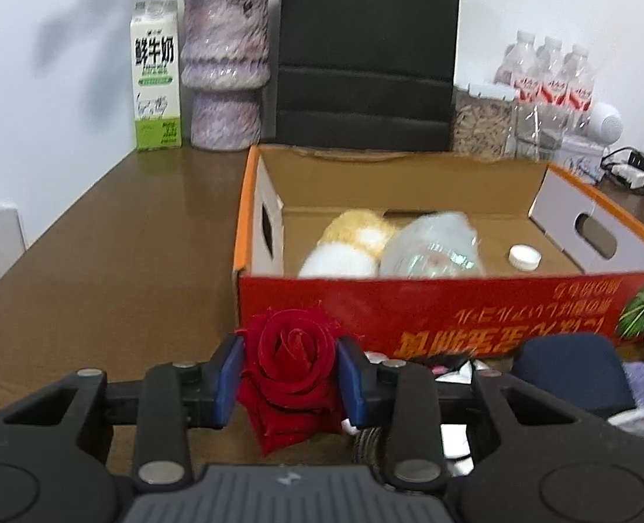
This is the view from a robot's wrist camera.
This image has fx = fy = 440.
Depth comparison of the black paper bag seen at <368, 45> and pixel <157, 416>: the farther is the black paper bag seen at <368, 45>.
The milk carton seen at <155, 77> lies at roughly 56.9 cm from the camera.
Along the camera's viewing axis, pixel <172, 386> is 8.9 cm out.
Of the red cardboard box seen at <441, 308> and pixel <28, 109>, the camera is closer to the red cardboard box seen at <441, 308>.
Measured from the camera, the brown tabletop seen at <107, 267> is 33.5 cm away.
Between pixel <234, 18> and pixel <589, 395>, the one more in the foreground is pixel <589, 395>.
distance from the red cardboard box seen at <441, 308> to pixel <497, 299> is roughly 3.4 cm
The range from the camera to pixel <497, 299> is 22.8 cm.
